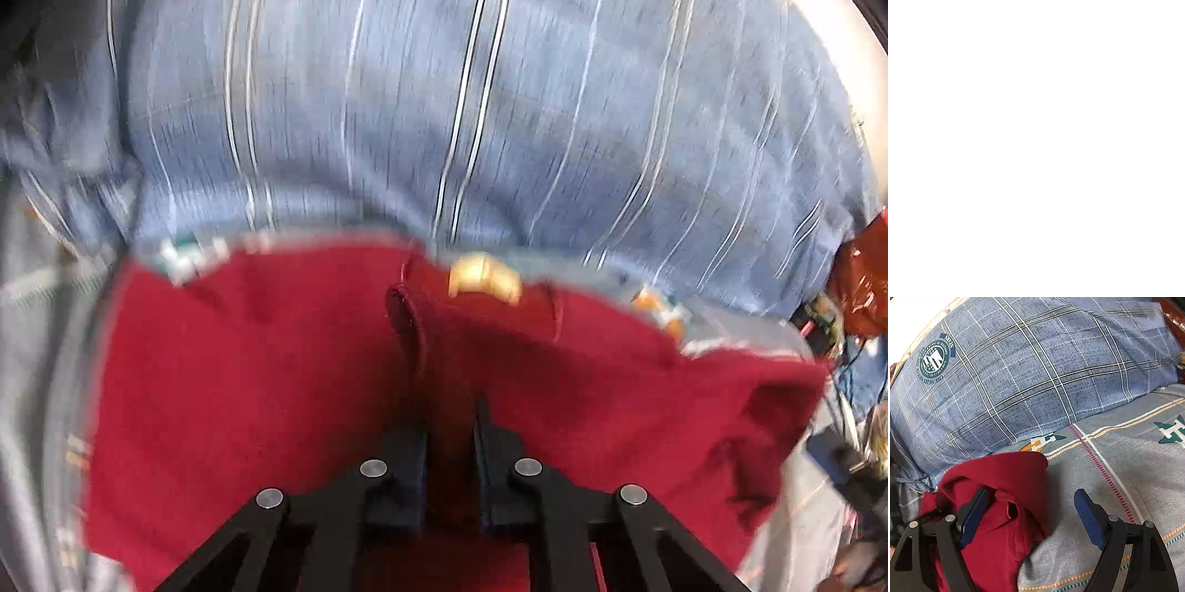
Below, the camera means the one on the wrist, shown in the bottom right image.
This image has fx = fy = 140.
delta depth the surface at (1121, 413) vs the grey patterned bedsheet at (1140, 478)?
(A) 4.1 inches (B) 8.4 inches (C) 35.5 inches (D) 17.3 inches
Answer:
A
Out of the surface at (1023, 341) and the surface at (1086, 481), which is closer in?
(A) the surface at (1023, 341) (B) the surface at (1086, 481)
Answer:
B
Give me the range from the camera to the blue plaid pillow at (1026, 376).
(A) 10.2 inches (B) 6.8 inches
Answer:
A
